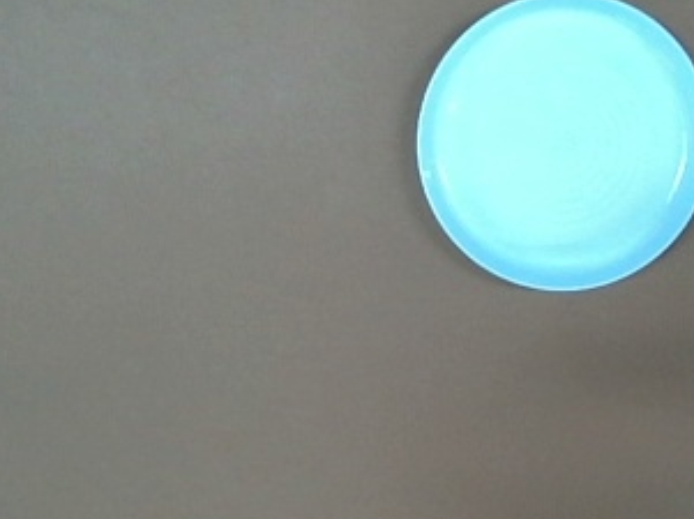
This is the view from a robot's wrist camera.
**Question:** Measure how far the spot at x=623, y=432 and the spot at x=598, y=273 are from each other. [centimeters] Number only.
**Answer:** 11.7

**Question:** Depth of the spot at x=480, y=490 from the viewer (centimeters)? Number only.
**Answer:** 61.3

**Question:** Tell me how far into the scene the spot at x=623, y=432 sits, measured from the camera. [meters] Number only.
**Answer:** 0.593

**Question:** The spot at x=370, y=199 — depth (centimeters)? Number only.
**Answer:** 59.4

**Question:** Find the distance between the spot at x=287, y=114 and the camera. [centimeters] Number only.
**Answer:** 59.4

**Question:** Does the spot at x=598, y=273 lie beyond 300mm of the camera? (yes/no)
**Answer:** yes

